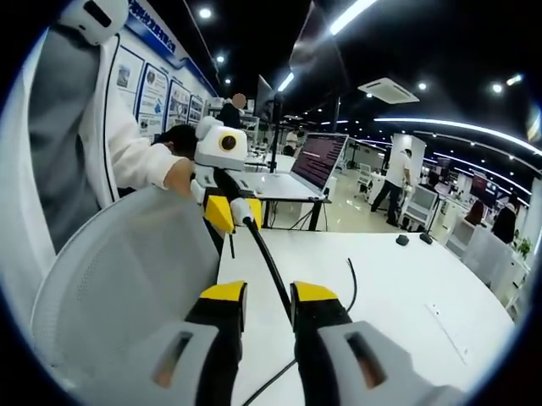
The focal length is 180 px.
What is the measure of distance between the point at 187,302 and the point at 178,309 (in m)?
0.031

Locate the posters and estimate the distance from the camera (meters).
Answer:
(152, 89), 1.464 meters

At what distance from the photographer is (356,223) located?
280.9 cm

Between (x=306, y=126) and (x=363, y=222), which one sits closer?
(x=363, y=222)

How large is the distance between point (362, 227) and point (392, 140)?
4.344 meters

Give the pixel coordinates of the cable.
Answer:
(269, 262)

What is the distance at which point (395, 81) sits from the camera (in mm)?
1771

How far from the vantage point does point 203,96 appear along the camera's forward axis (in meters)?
3.302

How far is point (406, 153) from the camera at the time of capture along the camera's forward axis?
2.659m

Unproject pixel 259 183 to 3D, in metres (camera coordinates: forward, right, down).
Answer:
(0.698, -0.046, -0.080)

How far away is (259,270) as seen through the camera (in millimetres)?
442

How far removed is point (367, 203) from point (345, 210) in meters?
1.218

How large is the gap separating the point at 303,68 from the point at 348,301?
34.87 inches

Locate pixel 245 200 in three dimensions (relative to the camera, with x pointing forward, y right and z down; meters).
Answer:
(0.182, -0.027, -0.004)

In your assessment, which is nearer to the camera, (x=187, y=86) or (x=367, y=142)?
(x=187, y=86)

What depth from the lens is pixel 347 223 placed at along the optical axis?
2755 millimetres

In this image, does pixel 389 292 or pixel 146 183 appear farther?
pixel 389 292

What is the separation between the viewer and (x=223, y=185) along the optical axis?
20.3 cm

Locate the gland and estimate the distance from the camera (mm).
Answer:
(240, 209), 162 mm

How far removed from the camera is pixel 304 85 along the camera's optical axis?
68.7cm
